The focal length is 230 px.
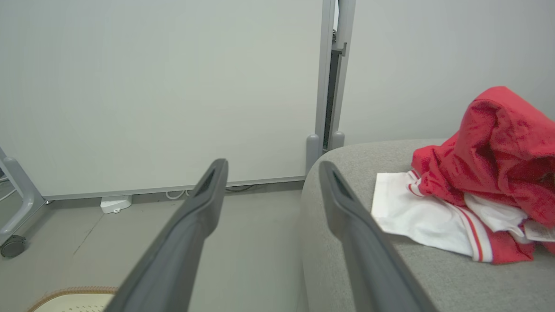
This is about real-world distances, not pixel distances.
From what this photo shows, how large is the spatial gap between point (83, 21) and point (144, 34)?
0.446 feet

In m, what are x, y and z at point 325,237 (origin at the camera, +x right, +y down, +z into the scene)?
(0.067, 0.113, 0.325)

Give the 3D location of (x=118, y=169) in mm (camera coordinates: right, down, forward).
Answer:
(-502, 43, 718)

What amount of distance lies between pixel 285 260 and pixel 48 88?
76.4cm

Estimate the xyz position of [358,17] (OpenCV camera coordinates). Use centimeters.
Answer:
(19.4, -33.4, 54.9)

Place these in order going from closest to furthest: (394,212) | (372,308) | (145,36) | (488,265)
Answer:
1. (372,308)
2. (488,265)
3. (394,212)
4. (145,36)

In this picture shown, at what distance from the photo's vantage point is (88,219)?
0.76m

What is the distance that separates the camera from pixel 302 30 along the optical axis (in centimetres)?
55.3

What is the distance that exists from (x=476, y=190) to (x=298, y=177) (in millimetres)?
587

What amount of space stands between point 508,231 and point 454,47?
0.58 meters

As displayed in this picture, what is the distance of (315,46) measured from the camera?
0.58 metres

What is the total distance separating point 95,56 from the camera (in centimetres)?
53.8

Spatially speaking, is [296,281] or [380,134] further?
[380,134]

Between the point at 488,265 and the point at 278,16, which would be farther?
the point at 278,16

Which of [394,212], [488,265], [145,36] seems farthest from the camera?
[145,36]

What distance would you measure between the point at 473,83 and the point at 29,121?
1.27 meters

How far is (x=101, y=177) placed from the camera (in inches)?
28.63

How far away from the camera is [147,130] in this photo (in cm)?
65.6

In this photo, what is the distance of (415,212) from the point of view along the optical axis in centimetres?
25.9

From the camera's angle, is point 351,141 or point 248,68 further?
point 351,141

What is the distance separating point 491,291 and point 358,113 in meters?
0.56

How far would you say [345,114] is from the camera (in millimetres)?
691

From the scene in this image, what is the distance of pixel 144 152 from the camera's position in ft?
2.27
